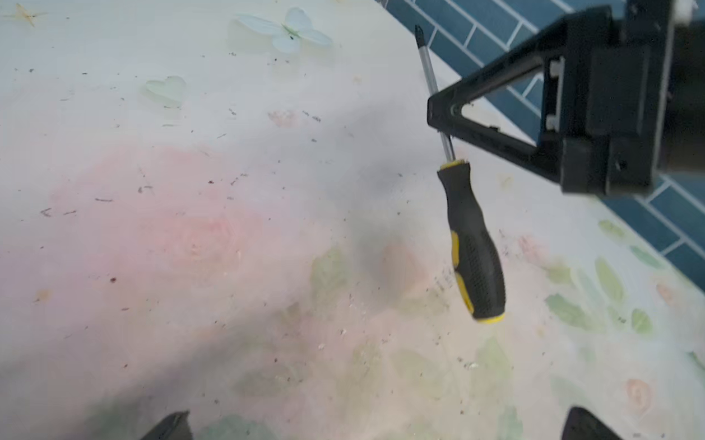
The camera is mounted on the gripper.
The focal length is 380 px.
Weighing the spot at <667, 379> against the spot at <84, 343> for camera distance, the nearer is the spot at <84, 343>.
In the depth comparison of the spot at <204, 236> and the spot at <144, 375>, the closer one is the spot at <144, 375>.
The spot at <28, 428> and the spot at <376, 53> differ in depth, and the closer of them is the spot at <28, 428>.
Measured from the camera, the spot at <239, 341> is 23.8 cm away.
Measured point to point, the spot at <376, 53> and the spot at <144, 375> are 42.5 cm apart.
